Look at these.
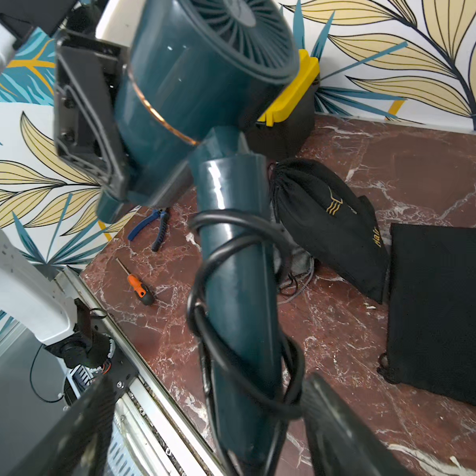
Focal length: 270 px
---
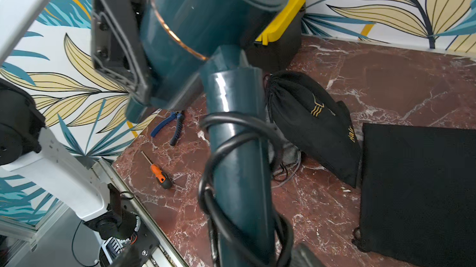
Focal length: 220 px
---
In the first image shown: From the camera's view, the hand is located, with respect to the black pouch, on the left.
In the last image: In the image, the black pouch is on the right.
